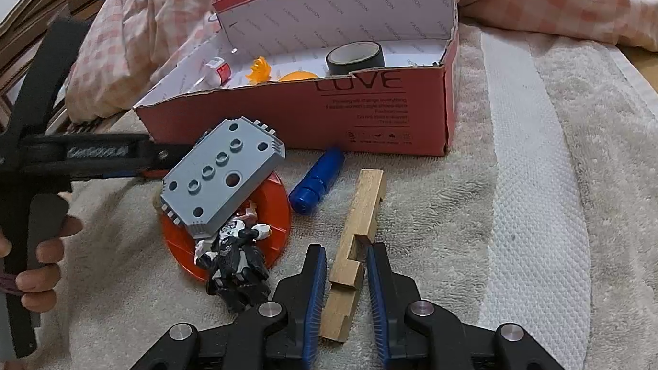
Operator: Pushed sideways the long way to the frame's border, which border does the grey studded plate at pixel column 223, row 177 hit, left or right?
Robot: right
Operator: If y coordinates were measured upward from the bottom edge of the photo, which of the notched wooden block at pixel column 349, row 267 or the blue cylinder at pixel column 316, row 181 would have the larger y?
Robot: the blue cylinder
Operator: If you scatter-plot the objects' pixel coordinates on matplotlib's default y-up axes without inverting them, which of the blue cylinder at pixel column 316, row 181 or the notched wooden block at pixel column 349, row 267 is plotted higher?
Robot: the notched wooden block
